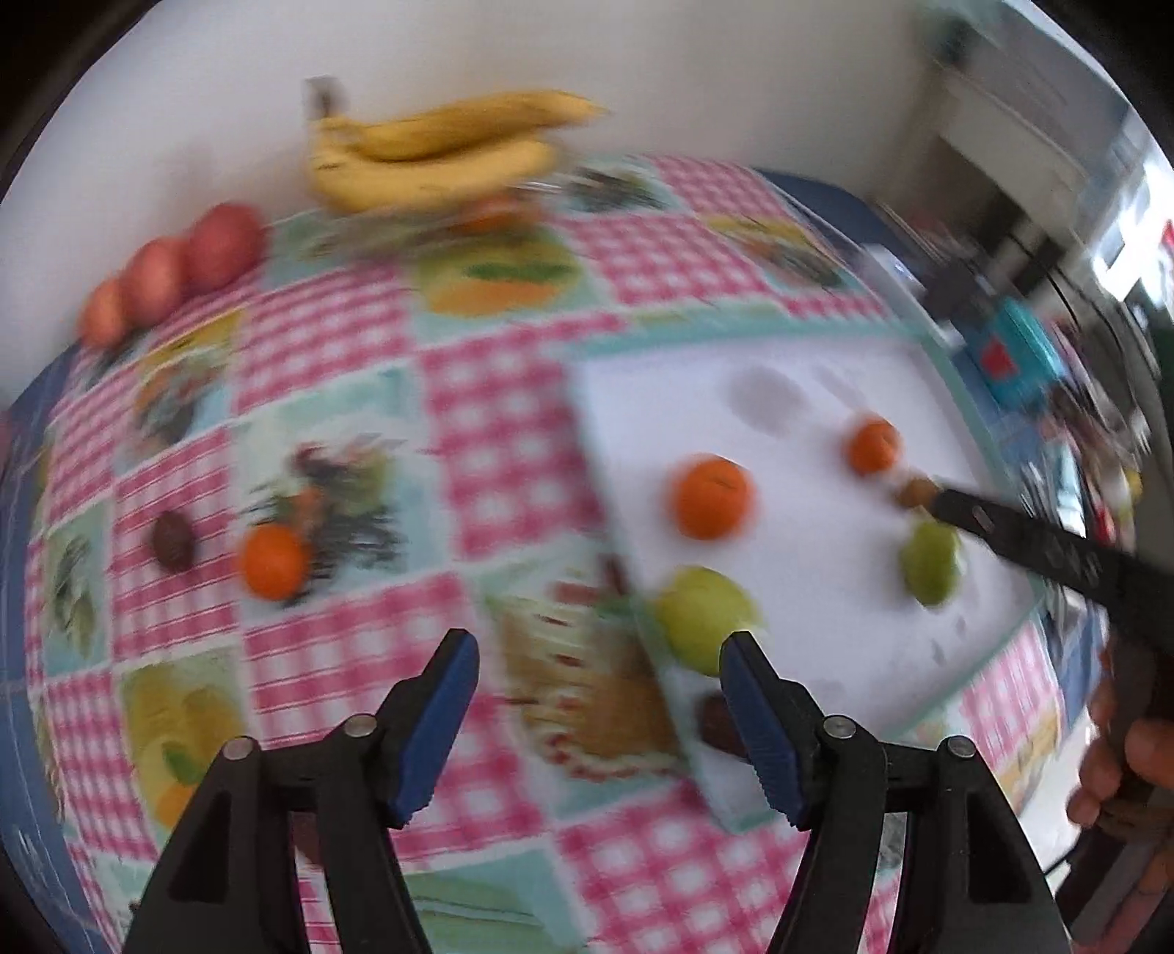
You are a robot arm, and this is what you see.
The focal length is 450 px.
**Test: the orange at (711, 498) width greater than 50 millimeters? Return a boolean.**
false

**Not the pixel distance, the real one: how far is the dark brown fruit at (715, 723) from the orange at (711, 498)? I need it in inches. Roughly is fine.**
around 4 inches

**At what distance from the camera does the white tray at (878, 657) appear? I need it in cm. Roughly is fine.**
around 20 centimeters

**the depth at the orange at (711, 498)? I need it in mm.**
around 187 millimeters

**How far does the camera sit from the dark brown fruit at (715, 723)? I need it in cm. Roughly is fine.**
around 16 centimeters

